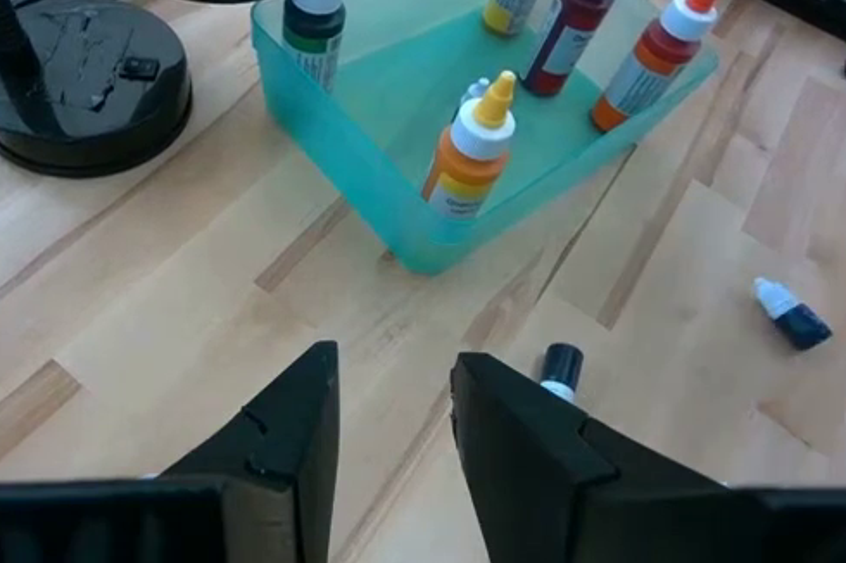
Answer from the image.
Prompt: Would sliding the small black-capped bottle at [801, 325] leftward in the image start closing the horizontal gap to the dark red bottle at [582, 0]?
Response: yes

Prompt: If the small black-capped bottle at [801, 325] slid a bit rightward in the camera's view, would the room between it and the gripper become larger or smaller?
Response: larger

Prompt: Which way should the dark red bottle at [582, 0] slide to get farther from the centre of the photo, right or left?
Response: right

